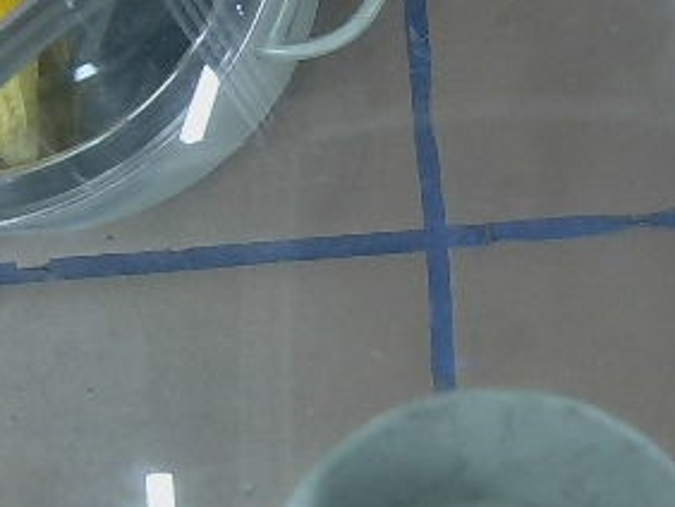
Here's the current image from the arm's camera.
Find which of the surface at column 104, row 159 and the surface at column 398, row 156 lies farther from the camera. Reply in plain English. Comparing the surface at column 104, row 159 with the surface at column 398, row 156, the object at greater depth is the surface at column 398, row 156.
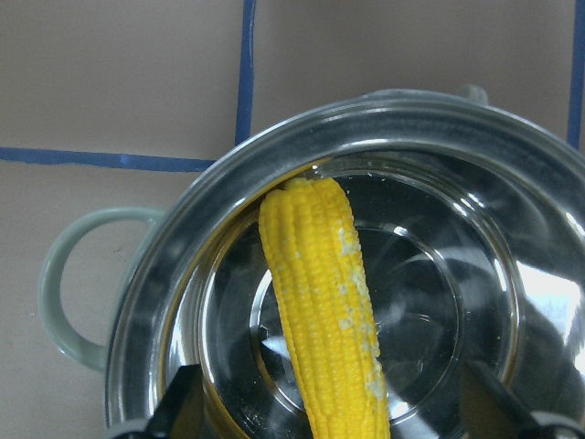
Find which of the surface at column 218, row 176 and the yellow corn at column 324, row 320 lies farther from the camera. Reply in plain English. Comparing the surface at column 218, row 176 with the yellow corn at column 324, row 320, the object at greater depth is the yellow corn at column 324, row 320.
